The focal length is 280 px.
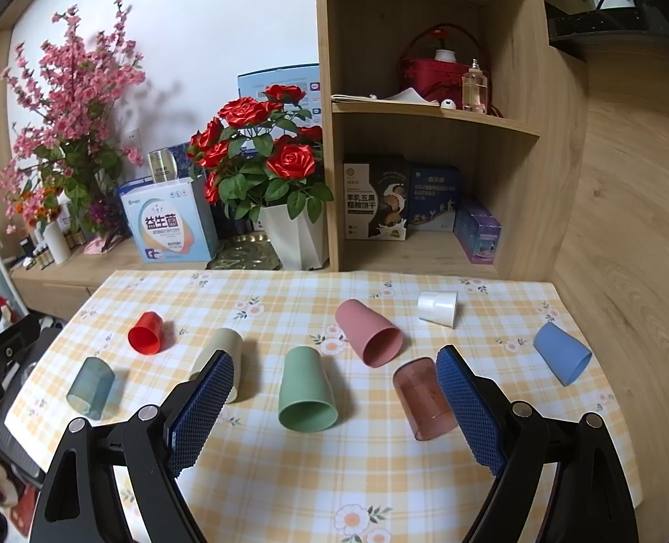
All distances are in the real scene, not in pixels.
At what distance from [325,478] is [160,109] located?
115.3cm

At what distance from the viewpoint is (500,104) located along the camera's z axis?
21.03 inches

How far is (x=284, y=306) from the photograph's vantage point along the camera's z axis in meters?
0.539

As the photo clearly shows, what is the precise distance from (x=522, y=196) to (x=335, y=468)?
62.0cm

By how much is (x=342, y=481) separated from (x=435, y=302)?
0.317 metres

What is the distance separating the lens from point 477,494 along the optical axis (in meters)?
0.226

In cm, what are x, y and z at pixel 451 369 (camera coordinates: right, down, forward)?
(4.5, 3.7, 9.8)

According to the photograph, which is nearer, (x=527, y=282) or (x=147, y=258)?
(x=527, y=282)

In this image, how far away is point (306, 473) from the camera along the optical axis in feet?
0.899

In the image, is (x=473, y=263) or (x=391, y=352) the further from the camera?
(x=473, y=263)

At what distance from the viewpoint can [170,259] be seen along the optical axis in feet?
2.482

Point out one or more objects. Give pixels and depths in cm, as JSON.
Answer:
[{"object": "blue cup", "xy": [562, 354], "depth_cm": 33.2}, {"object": "green cup", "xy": [307, 392], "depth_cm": 30.3}]

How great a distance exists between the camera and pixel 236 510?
0.226 m

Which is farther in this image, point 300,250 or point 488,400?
point 300,250

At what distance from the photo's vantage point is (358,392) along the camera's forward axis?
1.231 feet

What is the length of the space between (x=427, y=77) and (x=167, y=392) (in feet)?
2.750

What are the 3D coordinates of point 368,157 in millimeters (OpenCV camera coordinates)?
(96, -317, 747)

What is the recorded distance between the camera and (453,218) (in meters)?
0.816
